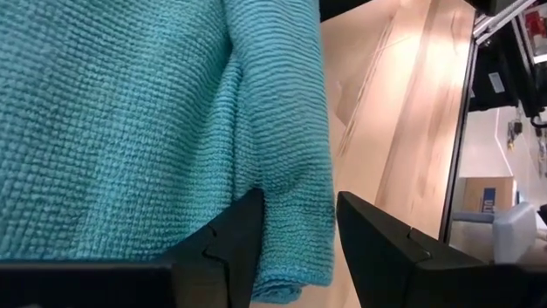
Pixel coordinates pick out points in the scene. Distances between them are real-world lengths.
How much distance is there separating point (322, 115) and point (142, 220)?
7.4 cm

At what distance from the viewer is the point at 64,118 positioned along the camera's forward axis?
8.1 cm

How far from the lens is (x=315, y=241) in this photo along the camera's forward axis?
0.321 ft

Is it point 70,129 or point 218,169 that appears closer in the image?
point 70,129

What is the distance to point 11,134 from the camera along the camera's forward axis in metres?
0.07

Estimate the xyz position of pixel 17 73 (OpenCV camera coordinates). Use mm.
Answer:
(-67, -21, 74)

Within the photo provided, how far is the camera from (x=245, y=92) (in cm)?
10.8

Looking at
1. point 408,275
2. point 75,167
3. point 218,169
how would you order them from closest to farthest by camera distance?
point 408,275 → point 75,167 → point 218,169

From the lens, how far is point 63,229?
77 millimetres

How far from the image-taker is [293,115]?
0.343ft

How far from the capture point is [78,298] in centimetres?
3.5

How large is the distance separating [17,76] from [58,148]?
2.1 centimetres

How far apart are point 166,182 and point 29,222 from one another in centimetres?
3.5

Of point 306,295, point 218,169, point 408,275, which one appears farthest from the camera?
point 306,295

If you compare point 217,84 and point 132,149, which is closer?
point 132,149

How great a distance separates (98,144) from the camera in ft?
0.28

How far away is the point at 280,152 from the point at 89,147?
0.196 ft

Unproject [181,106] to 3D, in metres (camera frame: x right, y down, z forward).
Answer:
(-0.032, -0.017, 0.099)

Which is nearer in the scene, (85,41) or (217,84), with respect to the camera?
(85,41)

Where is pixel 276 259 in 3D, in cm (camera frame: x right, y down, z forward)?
(0.1, 3.5, 9.4)

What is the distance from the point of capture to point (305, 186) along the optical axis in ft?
0.34

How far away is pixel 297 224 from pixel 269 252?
0.01m

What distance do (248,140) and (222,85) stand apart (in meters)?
0.02
